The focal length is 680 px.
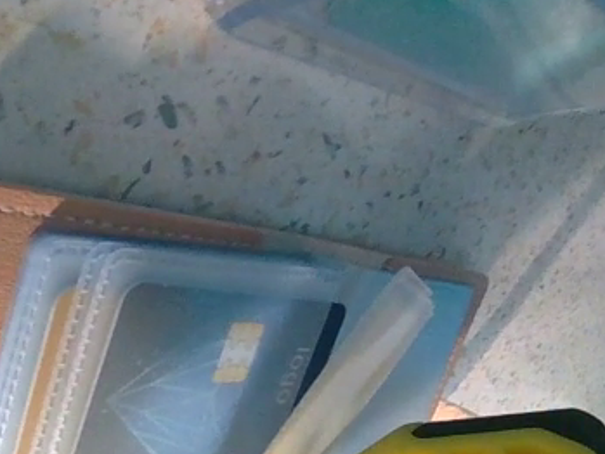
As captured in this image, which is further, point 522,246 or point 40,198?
point 522,246

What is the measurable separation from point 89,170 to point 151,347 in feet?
0.093

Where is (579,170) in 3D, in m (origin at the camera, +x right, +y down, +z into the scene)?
(0.093, -0.018, 0.242)

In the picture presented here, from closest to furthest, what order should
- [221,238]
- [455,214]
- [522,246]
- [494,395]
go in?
[221,238] < [455,214] < [522,246] < [494,395]

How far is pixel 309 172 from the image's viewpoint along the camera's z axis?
128 millimetres

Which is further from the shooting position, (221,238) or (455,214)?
(455,214)

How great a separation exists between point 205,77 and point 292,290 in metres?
0.041

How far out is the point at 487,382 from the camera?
250 mm

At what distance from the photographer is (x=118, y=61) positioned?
3.51 inches

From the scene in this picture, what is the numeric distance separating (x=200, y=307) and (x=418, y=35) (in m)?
0.061

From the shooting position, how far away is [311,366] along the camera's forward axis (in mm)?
134

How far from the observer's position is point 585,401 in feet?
1.276

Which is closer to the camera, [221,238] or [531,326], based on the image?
[221,238]

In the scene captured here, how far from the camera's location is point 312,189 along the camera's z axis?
131 millimetres

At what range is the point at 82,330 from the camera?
9.0cm

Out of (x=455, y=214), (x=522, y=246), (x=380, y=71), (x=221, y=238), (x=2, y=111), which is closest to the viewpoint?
(x=2, y=111)

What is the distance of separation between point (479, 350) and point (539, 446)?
96 millimetres

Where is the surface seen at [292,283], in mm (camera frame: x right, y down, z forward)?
(-2, 10, 121)

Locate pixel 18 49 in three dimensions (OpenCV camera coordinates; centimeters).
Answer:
(-3.3, -2.1, 7.8)

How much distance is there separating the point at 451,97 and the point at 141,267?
0.299 ft

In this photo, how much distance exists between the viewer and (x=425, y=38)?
126 mm

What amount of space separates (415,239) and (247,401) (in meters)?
0.067

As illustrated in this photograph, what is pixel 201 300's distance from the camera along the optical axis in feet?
0.344
